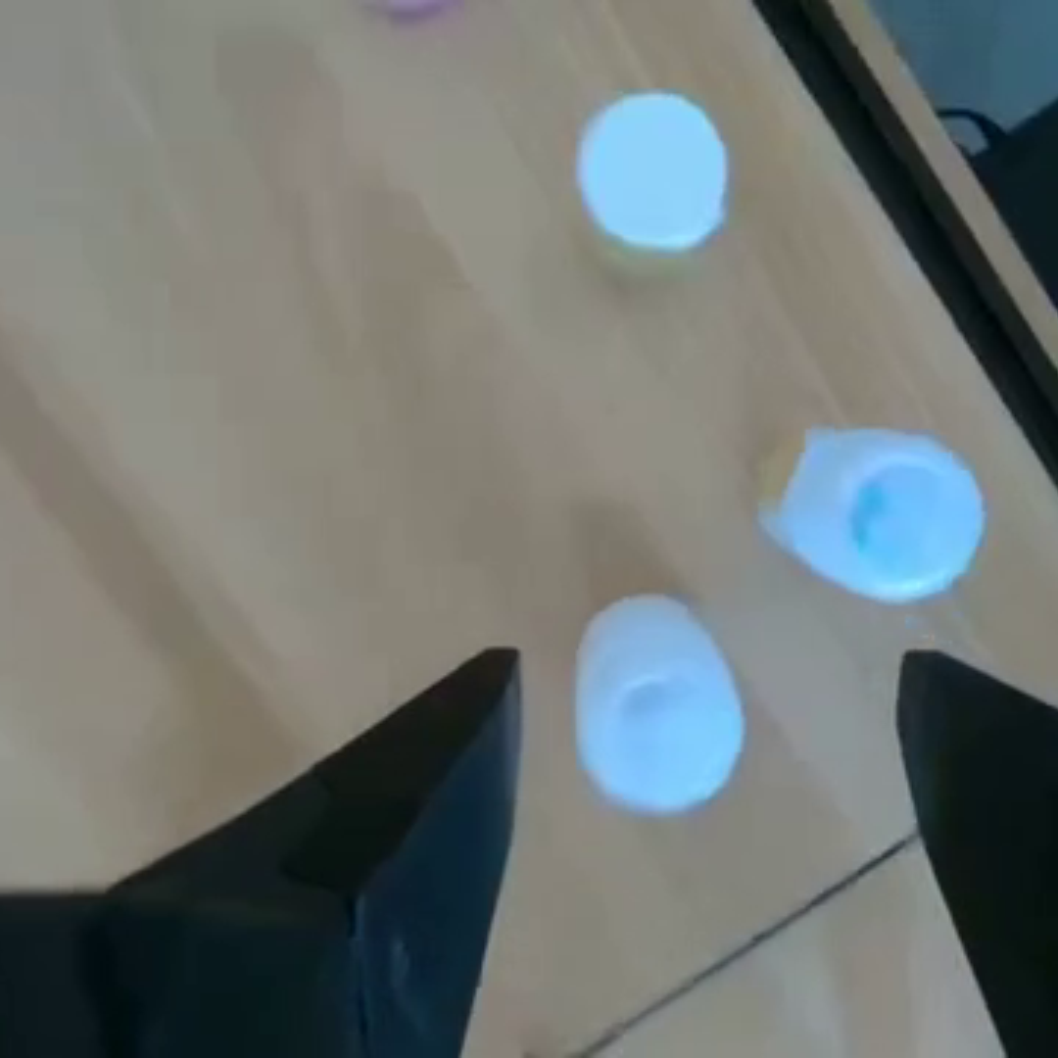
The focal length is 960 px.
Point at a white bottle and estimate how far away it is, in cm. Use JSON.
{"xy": [874, 512], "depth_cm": 17.7}
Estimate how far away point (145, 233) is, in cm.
22.6
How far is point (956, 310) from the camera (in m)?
0.235
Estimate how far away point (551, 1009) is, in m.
0.249
